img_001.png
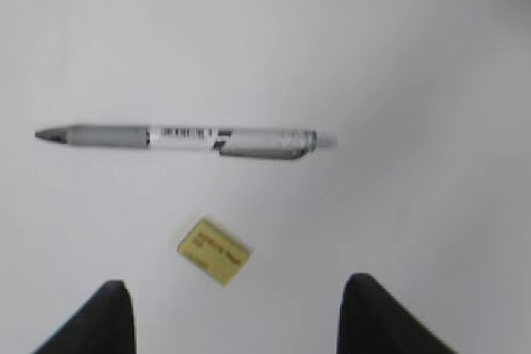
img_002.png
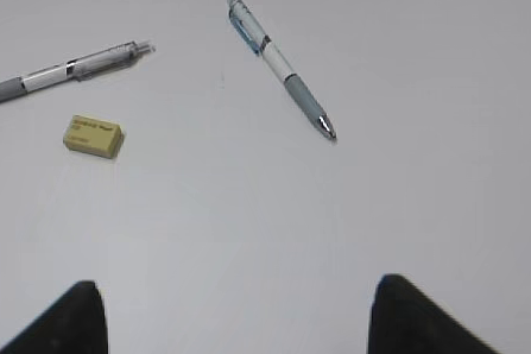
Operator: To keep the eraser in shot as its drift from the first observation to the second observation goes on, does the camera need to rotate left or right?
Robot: Left
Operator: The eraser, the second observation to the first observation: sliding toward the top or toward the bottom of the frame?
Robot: Toward the bottom
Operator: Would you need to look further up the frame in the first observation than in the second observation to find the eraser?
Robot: No
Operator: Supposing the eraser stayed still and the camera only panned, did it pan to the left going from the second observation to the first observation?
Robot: Yes
